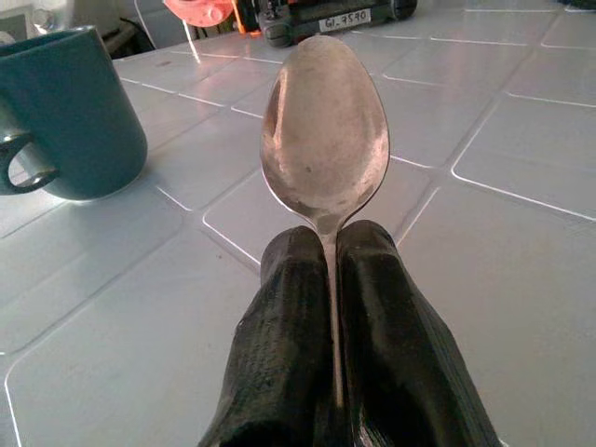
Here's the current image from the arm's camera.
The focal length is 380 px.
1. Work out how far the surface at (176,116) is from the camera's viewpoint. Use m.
~0.342 metres
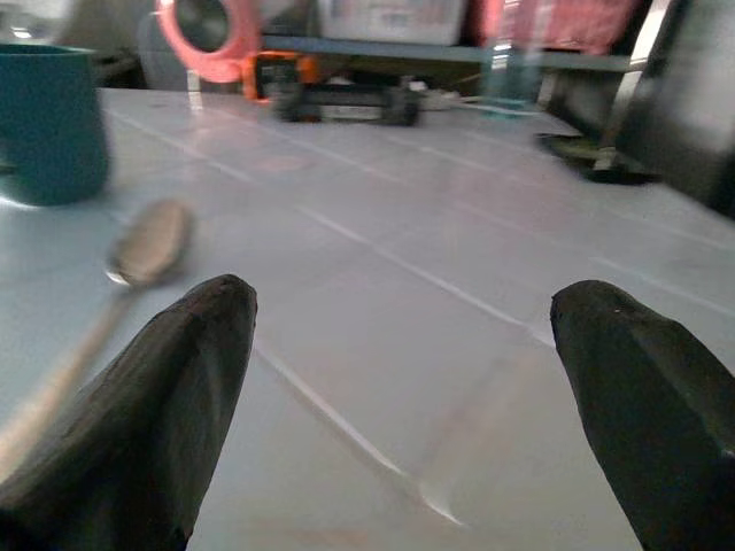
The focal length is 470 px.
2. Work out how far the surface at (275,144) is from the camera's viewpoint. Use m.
~0.475 metres
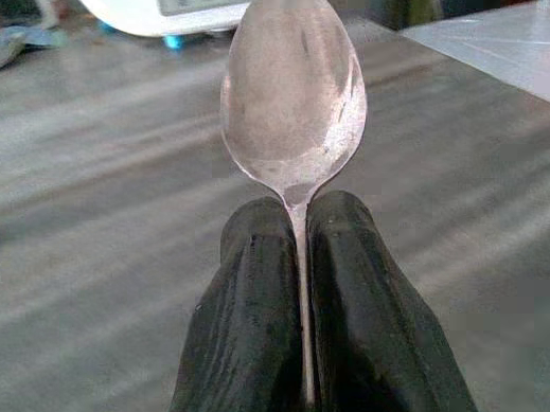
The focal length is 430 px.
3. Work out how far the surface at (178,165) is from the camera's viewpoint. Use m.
~0.233 metres
